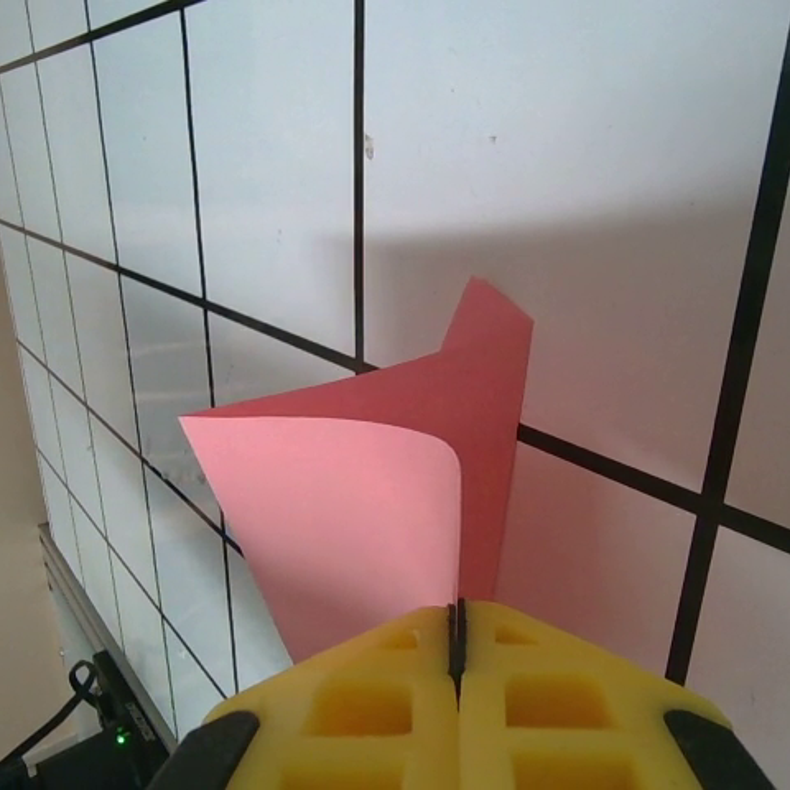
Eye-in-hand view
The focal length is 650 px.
1. You're trying to reach the paper at (362, 486). Move left or right?
left
2. Is the gripper going to be short of the paper at (362, 486) even after moving 1.9 inches in the direction it points? (yes/no)
no
